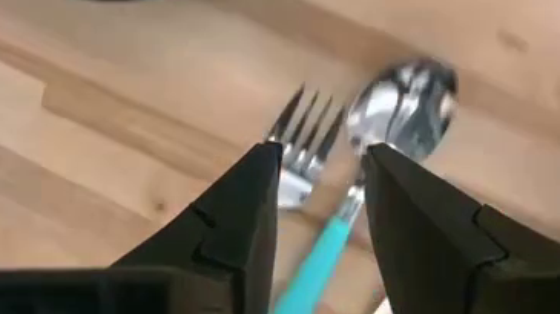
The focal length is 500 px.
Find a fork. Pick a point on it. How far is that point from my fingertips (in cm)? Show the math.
Where the fingertips would meet: pixel (334, 170), depth: about 10.9 cm
Fork: pixel (303, 164), depth: about 22.7 cm
Ahead = object depth - fingertip depth = 22.7 - 10.9 = 11.8 cm
Right of the fingertips: about -0.3 cm
Down from the fingertips: about 1.7 cm
Straight-line distance = sqrt(ahead^2 + right^2 + down^2) = sqrt(11.8^2 + (-0.3)^2 + 1.7^2) = 11.9 cm
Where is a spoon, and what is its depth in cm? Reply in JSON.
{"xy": [401, 111], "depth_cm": 19.7}
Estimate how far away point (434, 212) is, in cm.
7.4
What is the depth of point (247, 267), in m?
0.060
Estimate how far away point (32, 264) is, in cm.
27.0
